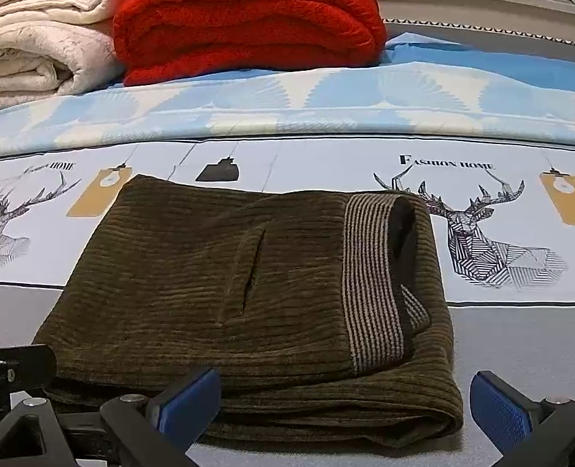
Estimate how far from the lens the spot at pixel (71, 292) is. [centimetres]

Roughly 34.3 centimetres.

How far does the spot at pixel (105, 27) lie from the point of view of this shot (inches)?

Approximately 35.9 inches.

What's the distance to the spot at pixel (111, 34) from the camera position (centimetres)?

The depth is 92.2 centimetres.

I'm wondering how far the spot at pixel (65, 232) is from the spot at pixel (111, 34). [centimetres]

Roughly 63.6 centimetres in a straight line.

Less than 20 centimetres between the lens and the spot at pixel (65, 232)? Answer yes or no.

No

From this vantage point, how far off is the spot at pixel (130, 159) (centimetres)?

Roughly 64.9 centimetres.

